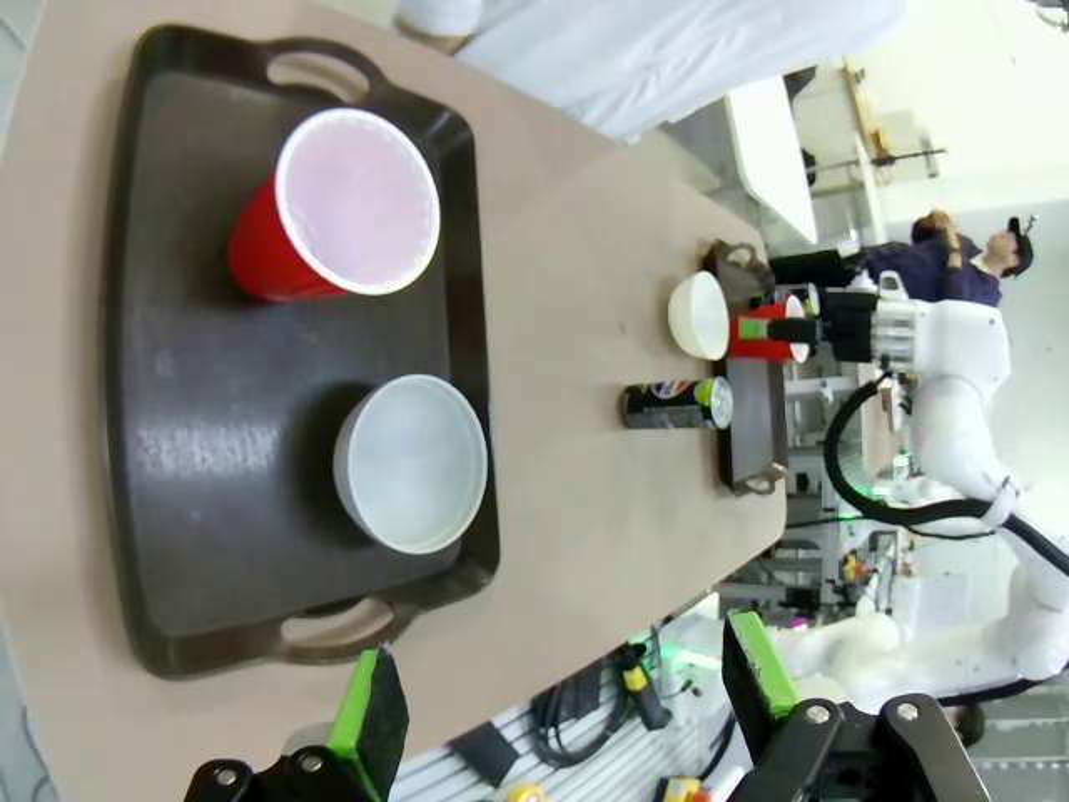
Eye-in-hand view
the dark can measured length = 0.122 meters.
the dark can width, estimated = 0.048 meters.
the tray seen at (x=231, y=391)/the dark can farther from lens = The dark can.
camera range to the bowl seen at (x=410, y=450) = 0.432 meters.
